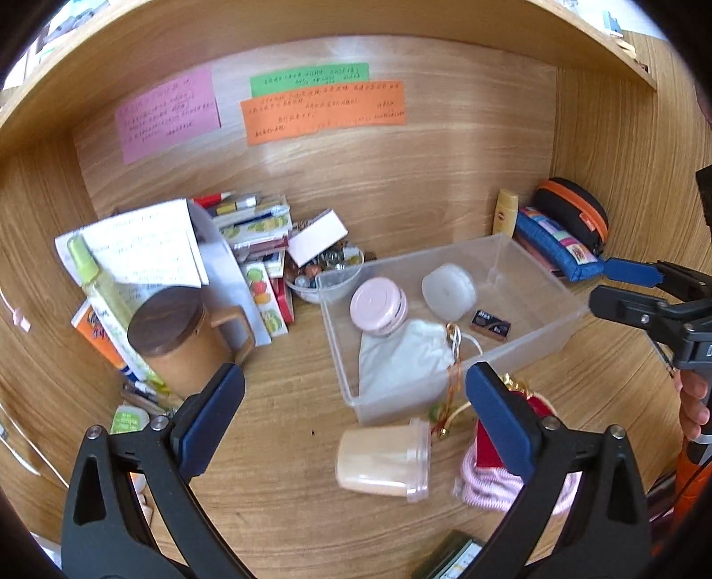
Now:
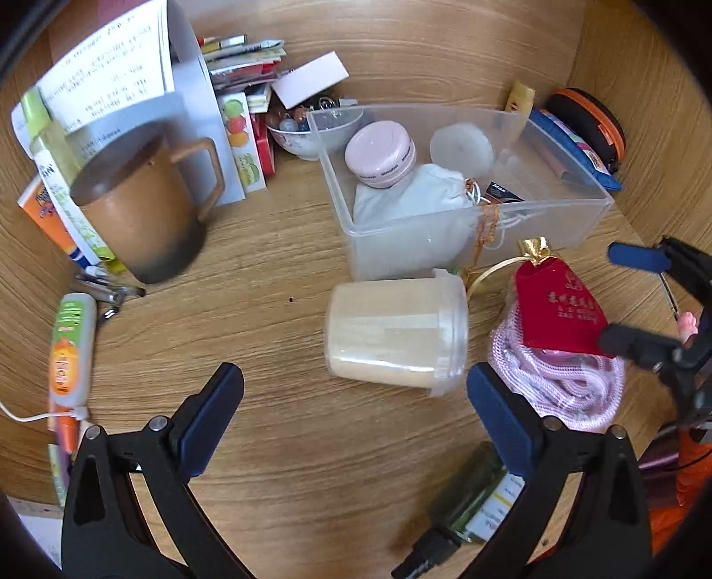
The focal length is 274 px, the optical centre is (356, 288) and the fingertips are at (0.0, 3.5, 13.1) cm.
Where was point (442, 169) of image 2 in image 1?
[426, 324]
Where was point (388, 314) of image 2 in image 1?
[378, 451]
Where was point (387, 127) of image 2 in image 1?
[382, 286]
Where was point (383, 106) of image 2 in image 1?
[379, 260]
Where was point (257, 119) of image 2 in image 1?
[276, 280]
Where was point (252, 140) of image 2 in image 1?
[273, 298]
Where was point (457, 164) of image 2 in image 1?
[444, 306]
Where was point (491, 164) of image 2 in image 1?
[473, 299]
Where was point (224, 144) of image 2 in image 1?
[251, 305]
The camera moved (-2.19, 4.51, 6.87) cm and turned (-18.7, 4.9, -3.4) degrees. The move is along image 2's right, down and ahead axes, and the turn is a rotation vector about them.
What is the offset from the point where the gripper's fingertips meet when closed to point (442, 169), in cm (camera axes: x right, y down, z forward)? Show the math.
In image 1: (426, 324)
Lens distortion: too large to triangulate
Estimated depth ~ 19.1 cm
Right of the camera ~ 6.7 cm
Down from the camera ~ -9.2 cm
From the fingertips = (right, down, depth) - fingertips = (6.7, -9.2, 19.1) - (0.0, 3.5, 13.1) = (6.7, -12.7, 6.0) cm
Between the fingers? no
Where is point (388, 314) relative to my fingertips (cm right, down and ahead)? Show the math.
In image 1: (378, 451)
Lens distortion: significant, but it mostly cancels in the depth
With the camera's turn undone = (378, 451) rotated by (18.7, -4.9, 3.4) degrees = (347, 347)
Disparity in x = 347 - 388 = -41 px
Pixels from centre = 347 - 356 = -9 px
Depth = (focal length * move right - pixels from centre * move ahead) / disparity = (274 * (-2.19) - (-9) * 6.87) / (-41) = (-600.06 - (-61.83)) / (-41) = -538.23 / (-41) = 13.1 cm
Right of the camera = (x - centre x) * depth / focal length = (388 - 356) * 13.1 / 274 = 1.5 cm
Down from the camera = (y - centre y) * depth / focal length = (314 - 288) * 13.1 / 274 = 1.2 cm
From the fingertips = (right, down, depth) - fingertips = (1.5, 1.2, 13.1) - (0.0, 3.5, 13.1) = (1.5, -2.3, 0.0) cm
Between the fingers? no
